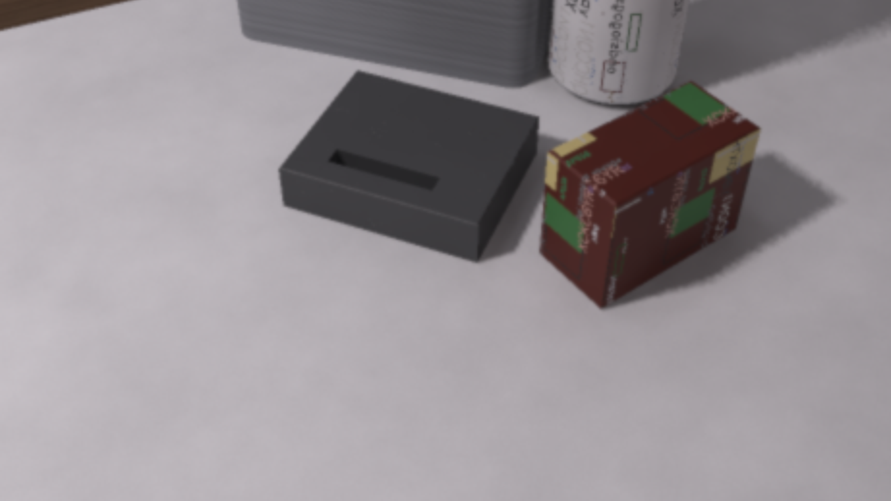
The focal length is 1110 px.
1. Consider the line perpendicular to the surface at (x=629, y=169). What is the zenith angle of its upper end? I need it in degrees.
0
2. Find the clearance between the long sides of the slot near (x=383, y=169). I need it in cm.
0.7
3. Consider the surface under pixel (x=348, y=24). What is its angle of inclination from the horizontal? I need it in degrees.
90
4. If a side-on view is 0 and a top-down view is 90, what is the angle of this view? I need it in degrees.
45
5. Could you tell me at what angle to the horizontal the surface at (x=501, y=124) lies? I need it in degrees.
0
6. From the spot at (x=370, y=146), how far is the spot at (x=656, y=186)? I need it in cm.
11.0
